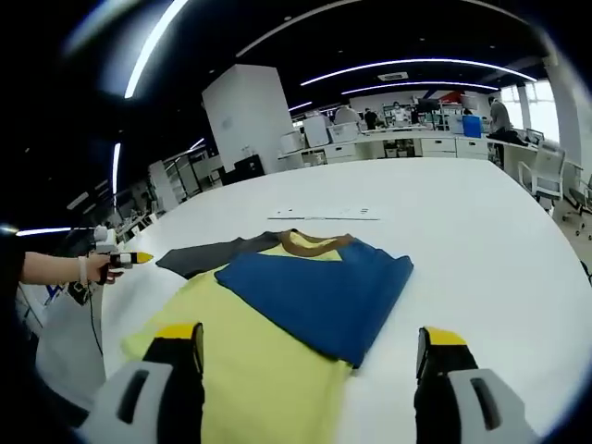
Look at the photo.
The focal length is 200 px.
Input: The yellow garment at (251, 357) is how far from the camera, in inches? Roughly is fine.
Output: I'd estimate 7in.
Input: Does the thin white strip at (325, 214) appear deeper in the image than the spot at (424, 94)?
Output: no
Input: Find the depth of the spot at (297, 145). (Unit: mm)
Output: Roughly 2344mm from the viewpoint.
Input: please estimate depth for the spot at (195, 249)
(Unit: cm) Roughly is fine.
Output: Around 48cm.
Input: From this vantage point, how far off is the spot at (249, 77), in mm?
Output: I'd estimate 2133mm.
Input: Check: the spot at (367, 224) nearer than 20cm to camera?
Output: no
